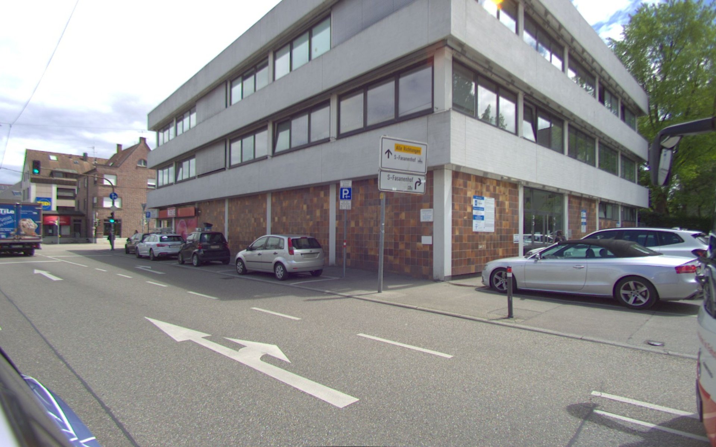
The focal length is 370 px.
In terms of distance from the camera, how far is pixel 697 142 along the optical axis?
30.3m

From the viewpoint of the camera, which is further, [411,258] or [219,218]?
[219,218]

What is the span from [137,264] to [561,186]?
21221mm

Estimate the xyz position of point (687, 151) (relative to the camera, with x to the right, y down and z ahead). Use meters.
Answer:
(27.76, -5.72, 30.80)

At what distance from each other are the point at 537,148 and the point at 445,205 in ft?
19.8

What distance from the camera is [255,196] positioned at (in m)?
20.3

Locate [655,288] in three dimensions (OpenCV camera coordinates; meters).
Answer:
(5.81, 1.24, 7.14)

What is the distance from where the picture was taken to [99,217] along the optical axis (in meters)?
48.8

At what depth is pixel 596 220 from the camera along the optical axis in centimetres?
2183

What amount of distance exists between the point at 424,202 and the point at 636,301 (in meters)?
6.07

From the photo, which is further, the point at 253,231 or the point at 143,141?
the point at 143,141

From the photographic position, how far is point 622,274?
296 inches

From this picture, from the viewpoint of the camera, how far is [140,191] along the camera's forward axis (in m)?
52.3

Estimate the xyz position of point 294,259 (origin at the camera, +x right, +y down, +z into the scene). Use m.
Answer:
(-1.81, 1.13, 11.59)

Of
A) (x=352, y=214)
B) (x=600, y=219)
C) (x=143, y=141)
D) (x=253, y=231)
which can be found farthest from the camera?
(x=143, y=141)

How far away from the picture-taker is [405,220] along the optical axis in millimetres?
12517

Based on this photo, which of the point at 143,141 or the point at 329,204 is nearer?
the point at 329,204

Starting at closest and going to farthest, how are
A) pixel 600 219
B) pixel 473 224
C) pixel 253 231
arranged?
pixel 473 224
pixel 253 231
pixel 600 219

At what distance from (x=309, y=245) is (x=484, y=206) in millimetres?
6221

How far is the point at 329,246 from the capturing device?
50.8 ft

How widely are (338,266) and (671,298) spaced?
410 inches

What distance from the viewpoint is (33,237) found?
22065 millimetres

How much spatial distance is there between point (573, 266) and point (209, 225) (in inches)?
879
